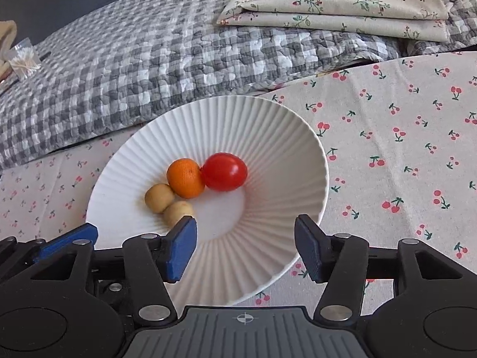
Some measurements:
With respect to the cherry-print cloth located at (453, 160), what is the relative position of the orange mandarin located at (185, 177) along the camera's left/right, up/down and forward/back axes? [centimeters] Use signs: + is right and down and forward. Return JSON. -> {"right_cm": -23.8, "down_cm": 1.5, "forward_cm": 3.0}
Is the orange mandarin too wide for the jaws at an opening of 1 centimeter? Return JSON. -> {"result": true}
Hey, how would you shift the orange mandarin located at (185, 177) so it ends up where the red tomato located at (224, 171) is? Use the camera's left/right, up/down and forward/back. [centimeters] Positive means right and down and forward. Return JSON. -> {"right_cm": 3.4, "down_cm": -0.6, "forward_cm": 0.0}
